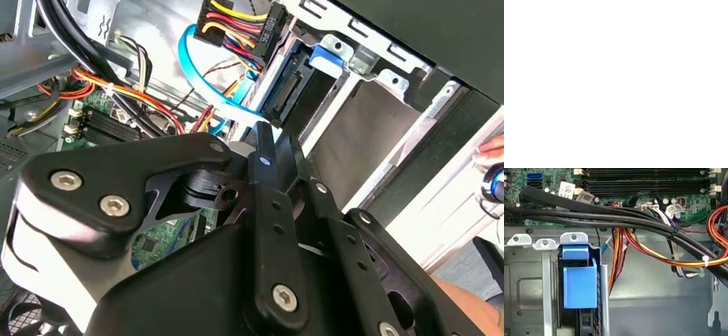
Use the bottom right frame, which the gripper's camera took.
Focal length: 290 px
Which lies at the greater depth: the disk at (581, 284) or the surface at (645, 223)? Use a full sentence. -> Measured from the camera, the farther of the disk at (581, 284) and the surface at (645, 223) is the surface at (645, 223).
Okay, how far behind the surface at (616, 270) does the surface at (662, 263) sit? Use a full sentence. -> From the viewpoint, the surface at (662, 263) is farther than the surface at (616, 270) by approximately 77 millimetres.
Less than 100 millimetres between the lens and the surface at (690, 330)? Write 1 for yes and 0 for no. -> 0
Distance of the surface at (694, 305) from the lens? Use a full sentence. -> The surface at (694, 305) is at a depth of 359 millimetres.
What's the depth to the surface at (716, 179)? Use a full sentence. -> Looking through the camera, the surface at (716, 179) is about 323 millimetres away.
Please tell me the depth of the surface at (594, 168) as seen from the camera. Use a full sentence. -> The distance from the camera to the surface at (594, 168) is 310 millimetres.
